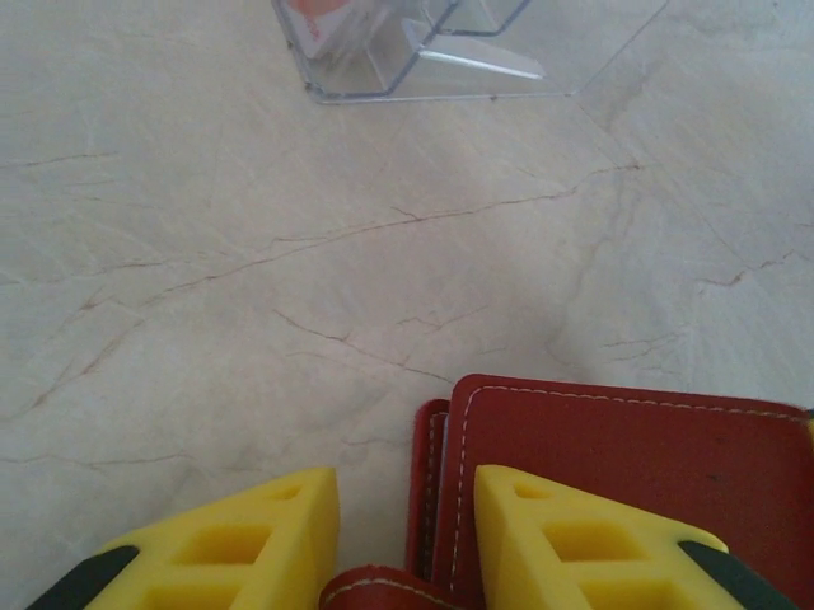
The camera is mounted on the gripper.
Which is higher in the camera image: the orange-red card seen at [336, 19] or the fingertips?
the orange-red card seen at [336, 19]
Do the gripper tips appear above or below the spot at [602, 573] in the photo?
above
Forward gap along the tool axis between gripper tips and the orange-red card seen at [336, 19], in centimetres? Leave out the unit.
7.2
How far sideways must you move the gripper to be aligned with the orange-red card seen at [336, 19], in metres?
left by 0.016
